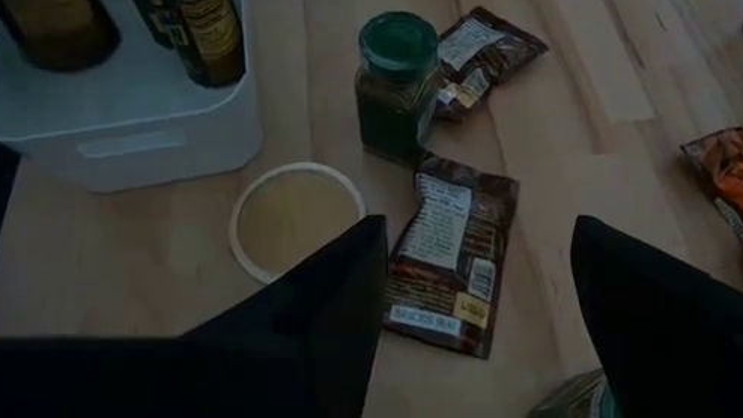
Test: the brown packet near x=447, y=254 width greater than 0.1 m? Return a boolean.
False

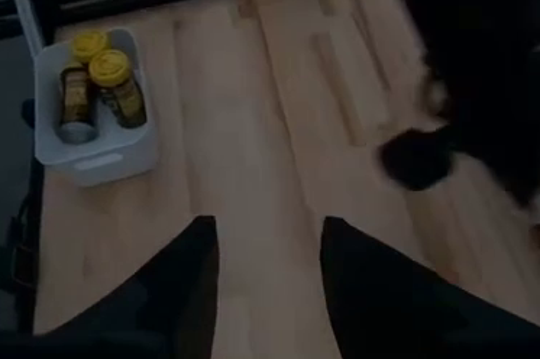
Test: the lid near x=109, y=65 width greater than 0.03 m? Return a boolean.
True

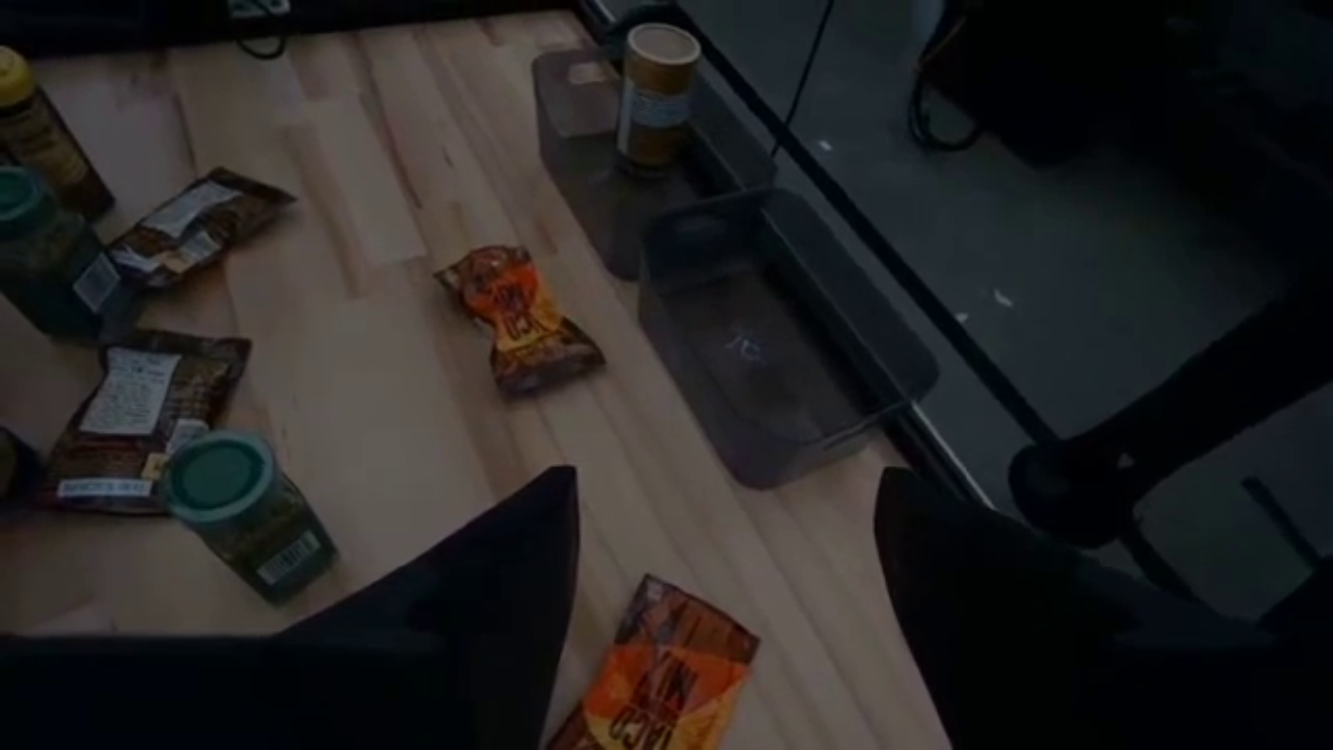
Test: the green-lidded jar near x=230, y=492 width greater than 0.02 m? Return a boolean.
True

